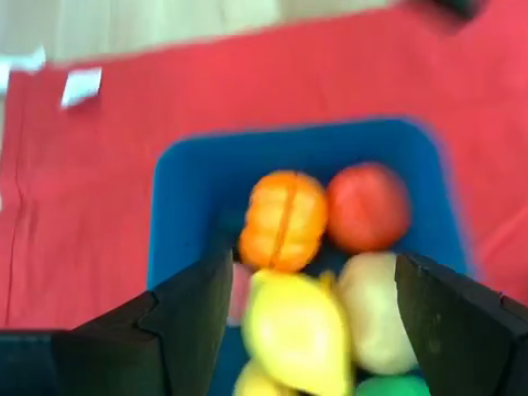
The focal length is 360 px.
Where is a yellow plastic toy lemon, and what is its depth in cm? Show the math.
Position in the image: (296, 323)
Edge pixels: (242, 332), (349, 332)
Size in pixels = 349 - 242 = 107 px
True size ≈ 4.6 cm
Depth = focal length · true size / size in pixels = 360 · 4.6 / 107 = 15.5 cm
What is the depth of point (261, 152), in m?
0.17
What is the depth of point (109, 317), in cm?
6.4
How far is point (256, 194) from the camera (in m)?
0.17
